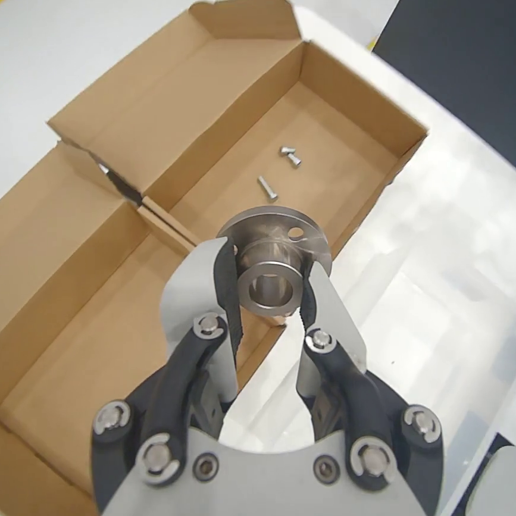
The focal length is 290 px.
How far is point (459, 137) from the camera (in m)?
0.460
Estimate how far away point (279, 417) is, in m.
0.351
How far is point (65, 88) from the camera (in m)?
1.156
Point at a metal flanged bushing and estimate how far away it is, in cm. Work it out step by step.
Pixel: (274, 240)
Opposite edges: (262, 207), (296, 309)
Size in the image = √((296 - 262)² + (309 - 207)²) = 108 px
True size ≈ 4.8 cm
Depth = focal length · true size / size in the image = 290 · 4.8 / 108 = 12.9 cm
